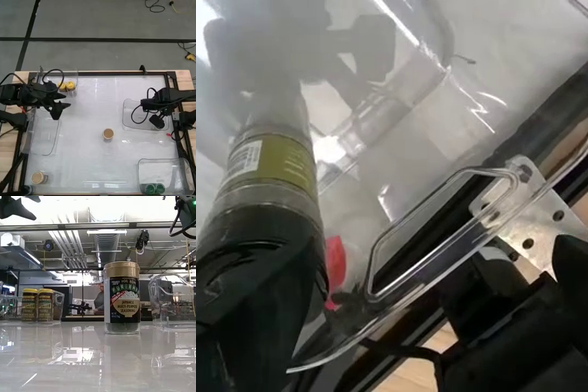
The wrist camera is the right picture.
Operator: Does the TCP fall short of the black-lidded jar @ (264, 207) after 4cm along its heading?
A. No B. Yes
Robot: A
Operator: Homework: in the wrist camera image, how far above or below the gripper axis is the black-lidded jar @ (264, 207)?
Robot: Up 0.9cm.
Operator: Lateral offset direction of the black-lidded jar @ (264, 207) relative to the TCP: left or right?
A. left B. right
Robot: A
